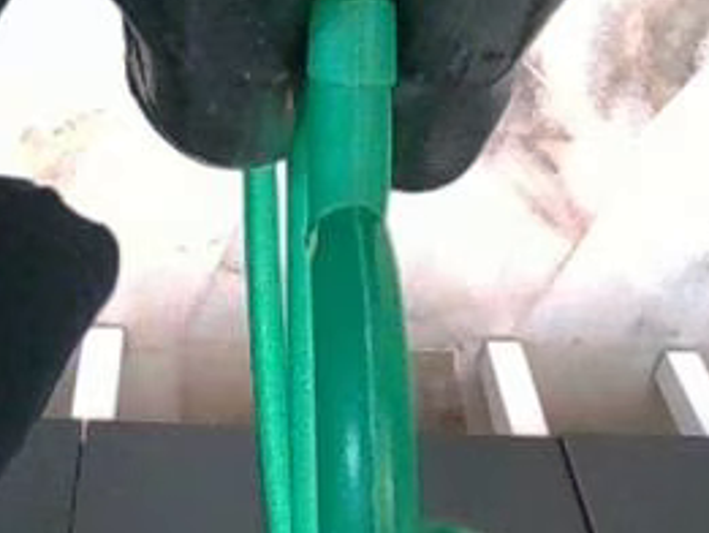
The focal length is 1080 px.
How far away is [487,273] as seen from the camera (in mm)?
1084

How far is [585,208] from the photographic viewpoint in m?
1.04

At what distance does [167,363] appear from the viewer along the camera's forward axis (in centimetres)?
112.7

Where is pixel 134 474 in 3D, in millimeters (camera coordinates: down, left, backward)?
(154, 163, -798)

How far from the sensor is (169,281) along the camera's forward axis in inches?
41.71

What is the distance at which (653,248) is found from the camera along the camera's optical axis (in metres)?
1.08

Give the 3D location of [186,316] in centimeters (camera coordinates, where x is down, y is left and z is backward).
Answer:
(5.0, 16.9, -108.9)

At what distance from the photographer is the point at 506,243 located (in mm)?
1060

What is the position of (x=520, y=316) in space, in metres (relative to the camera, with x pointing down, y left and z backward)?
(0.050, -0.170, -1.122)

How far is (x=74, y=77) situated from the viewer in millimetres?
907

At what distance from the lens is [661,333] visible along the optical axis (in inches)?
45.42

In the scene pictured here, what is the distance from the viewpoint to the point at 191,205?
1.00 metres
